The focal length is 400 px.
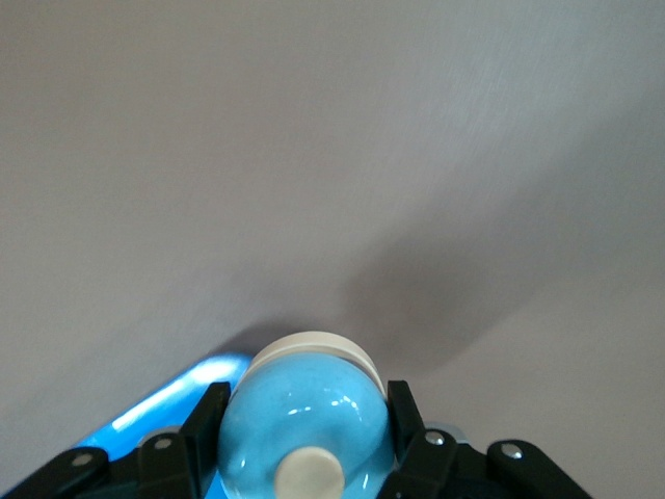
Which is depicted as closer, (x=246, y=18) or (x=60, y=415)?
(x=246, y=18)

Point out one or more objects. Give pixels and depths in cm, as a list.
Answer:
- blue bell (309, 442): 11.2 cm

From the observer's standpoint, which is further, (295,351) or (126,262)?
(126,262)

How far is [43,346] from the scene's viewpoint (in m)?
0.250

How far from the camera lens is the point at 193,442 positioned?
0.117 meters

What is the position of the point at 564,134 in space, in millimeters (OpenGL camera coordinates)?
(113, 57, -196)

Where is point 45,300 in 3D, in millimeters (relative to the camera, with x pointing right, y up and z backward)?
(-180, -31, -247)

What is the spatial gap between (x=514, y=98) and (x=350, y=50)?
8.6 cm

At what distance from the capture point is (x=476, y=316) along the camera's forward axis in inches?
8.30

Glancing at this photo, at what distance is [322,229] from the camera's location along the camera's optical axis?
21.8 centimetres

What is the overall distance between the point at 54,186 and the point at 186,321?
11.4 centimetres

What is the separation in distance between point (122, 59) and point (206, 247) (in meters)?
0.116

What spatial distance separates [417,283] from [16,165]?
0.248 metres

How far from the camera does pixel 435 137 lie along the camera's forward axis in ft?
0.672

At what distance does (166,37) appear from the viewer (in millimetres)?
220

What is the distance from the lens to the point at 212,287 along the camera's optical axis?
0.230 meters

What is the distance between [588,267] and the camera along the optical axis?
200 mm

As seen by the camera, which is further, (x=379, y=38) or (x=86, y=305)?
(x=86, y=305)
